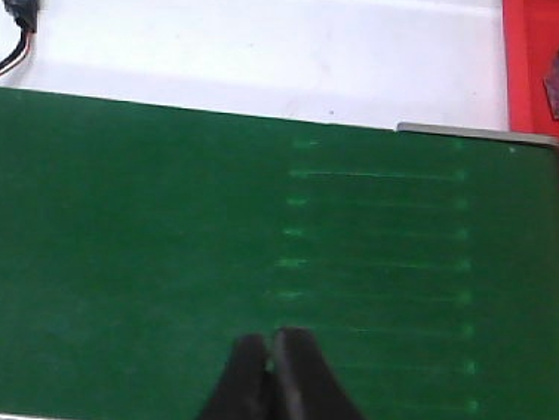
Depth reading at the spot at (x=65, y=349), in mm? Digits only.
284
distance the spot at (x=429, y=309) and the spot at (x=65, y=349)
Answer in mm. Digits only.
145
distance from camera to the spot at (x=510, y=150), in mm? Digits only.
338
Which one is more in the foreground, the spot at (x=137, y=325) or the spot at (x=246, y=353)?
spot at (x=246, y=353)
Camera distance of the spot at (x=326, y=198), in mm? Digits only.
322
